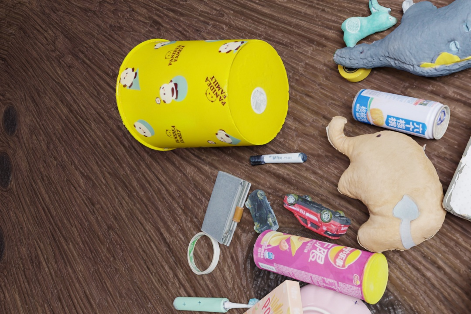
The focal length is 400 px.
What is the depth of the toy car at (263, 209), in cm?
73.9
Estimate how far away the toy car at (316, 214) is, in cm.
65.7
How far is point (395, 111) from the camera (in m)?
0.572
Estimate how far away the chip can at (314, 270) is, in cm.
62.8
